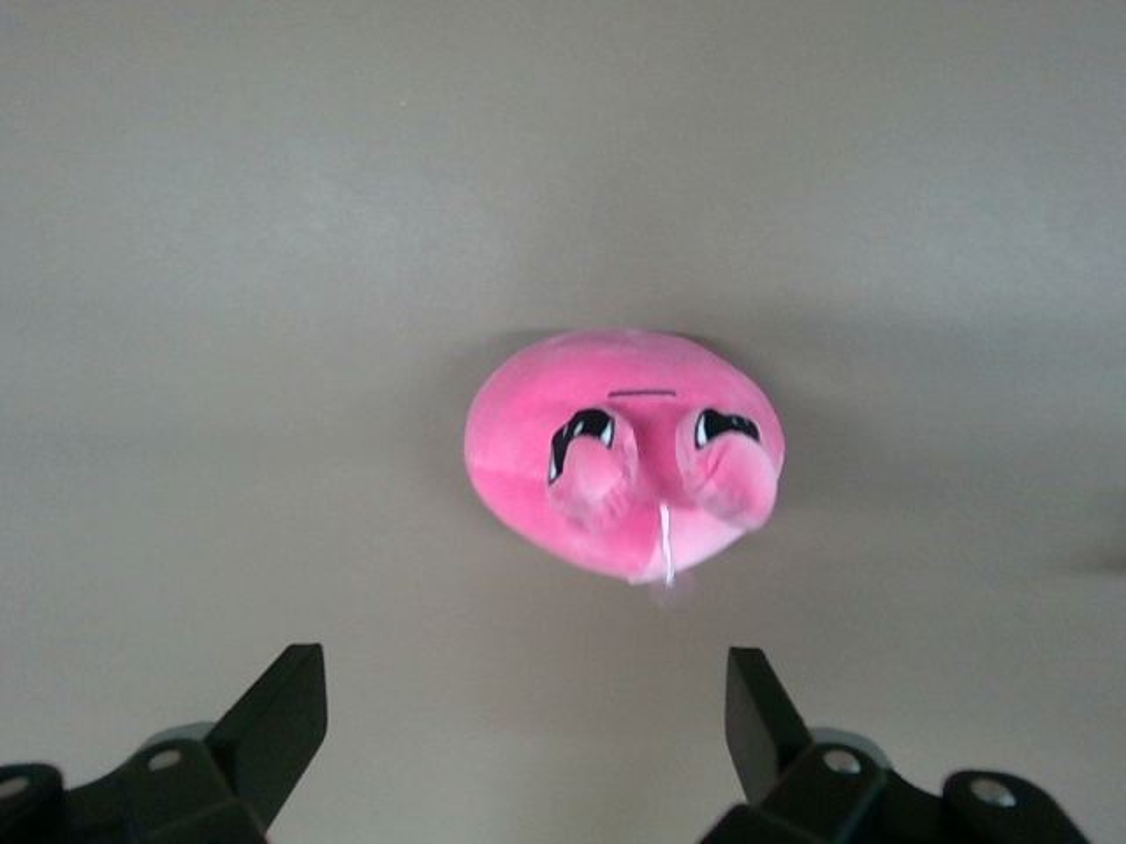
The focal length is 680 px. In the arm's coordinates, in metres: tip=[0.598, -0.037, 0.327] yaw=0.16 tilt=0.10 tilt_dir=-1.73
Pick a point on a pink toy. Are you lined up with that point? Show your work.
Pink toy: pixel (623, 449)
Where the gripper would land: (557, 502)
Error right in the image ≈ 0.030 m
Error up in the image ≈ 0.025 m
Image right, in the arm's axes = (cos(yaw), sin(yaw)) = (cos(0.16), sin(0.16)) = (0.987, 0.159)
Image up, in the arm's axes = (-sin(yaw), cos(yaw)) = (-0.159, 0.987)
Move = error right · image right + error up · image up = 0.030 · (0.987, 0.159) + 0.025 · (-0.159, 0.987) = (0.026, 0.029) m
Target = tip + move = (0.598, -0.037) + (0.026, 0.029) = (0.624, -0.008) m
Length of the move = √(0.026² + 0.029²) = 0.039 m
Lined up (within 0.02 m)? 0.039 ≥ 0.02, so no
